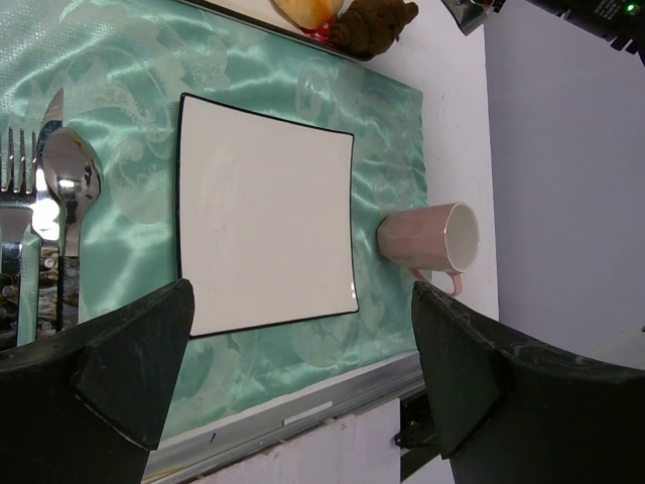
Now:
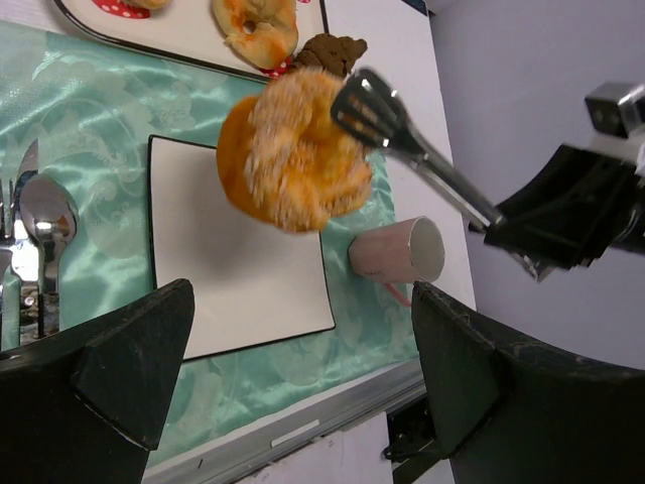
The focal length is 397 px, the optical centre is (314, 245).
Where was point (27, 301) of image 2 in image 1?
[47, 263]
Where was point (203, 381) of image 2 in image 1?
[221, 357]
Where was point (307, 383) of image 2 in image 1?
[325, 365]
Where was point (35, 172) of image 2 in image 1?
[59, 125]
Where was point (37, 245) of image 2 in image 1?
[59, 204]
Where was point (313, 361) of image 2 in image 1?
[333, 343]
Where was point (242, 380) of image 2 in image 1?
[260, 358]
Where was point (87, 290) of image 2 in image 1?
[108, 255]
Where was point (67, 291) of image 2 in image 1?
[88, 255]
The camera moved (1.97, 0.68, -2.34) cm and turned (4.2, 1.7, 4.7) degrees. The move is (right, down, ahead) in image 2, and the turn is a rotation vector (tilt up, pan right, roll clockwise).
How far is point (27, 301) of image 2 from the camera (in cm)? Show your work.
In image 1: (47, 263)
Lens distortion: small
Without the rotation = (47, 263) rotated by (-4.2, -1.7, -4.7) degrees = (31, 316)
Disparity in y = 316 - 301 = 15 px
Pixels from centre = 316 - 245 = 71 px
Depth = (focal length * move down - pixels from centre * move ahead) / disparity = (397 * 0.68 - 71 * (-2.34)) / 15 = (269.96 - (-166.14)) / 15 = 436.1 / 15 = 29.1 cm
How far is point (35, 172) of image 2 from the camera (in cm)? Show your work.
In image 1: (59, 125)
Lens distortion: small
Without the rotation = (59, 125) rotated by (-4.2, -1.7, -4.7) degrees = (39, 176)
Disparity in x = 39 - 35 = 4 px, too small to triangulate
Estimated depth ~ 31.6 cm
